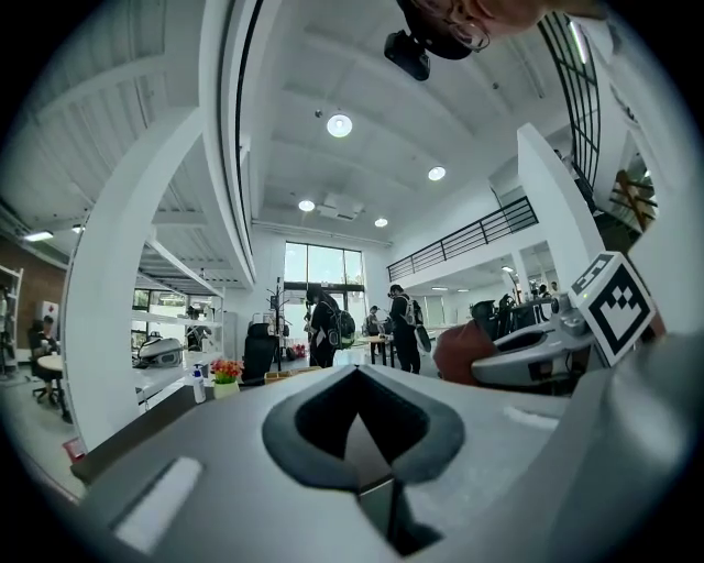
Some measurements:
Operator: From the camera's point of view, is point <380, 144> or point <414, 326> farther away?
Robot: Point <380, 144>.
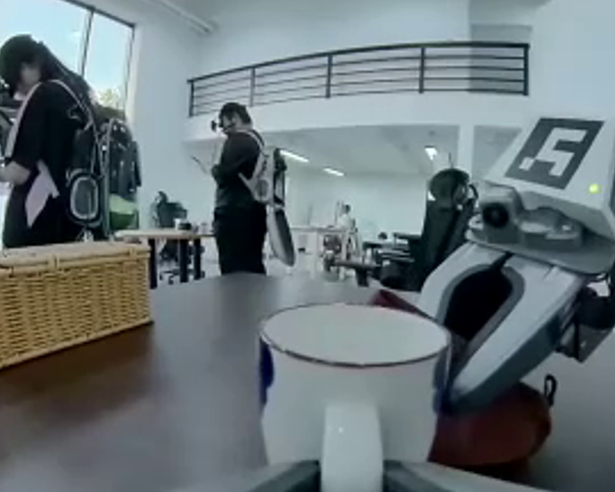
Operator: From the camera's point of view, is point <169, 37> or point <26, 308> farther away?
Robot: Point <169, 37>.
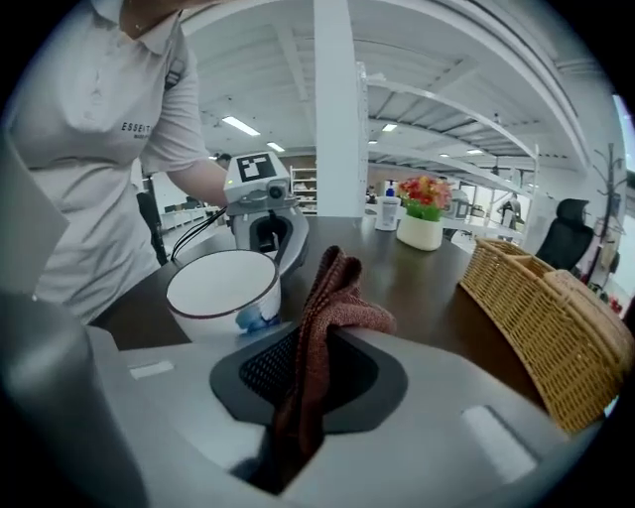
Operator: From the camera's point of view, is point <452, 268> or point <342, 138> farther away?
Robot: Point <342, 138>.
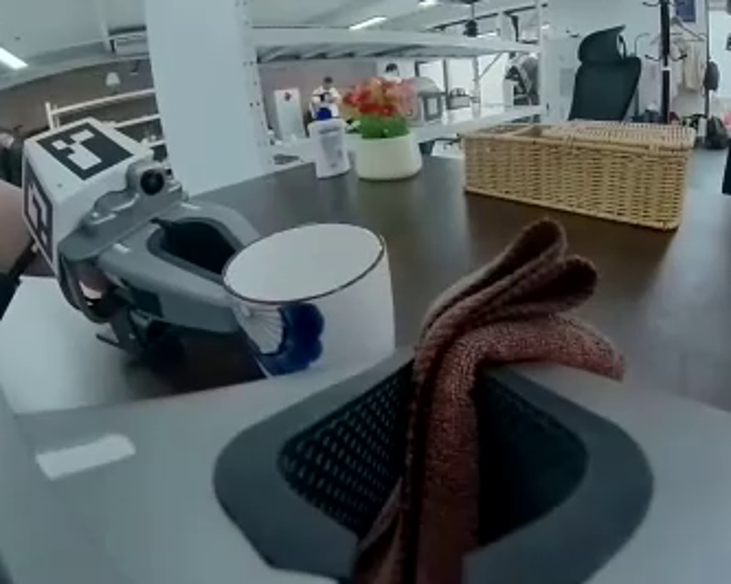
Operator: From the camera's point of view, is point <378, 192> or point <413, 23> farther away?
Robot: Point <413, 23>.
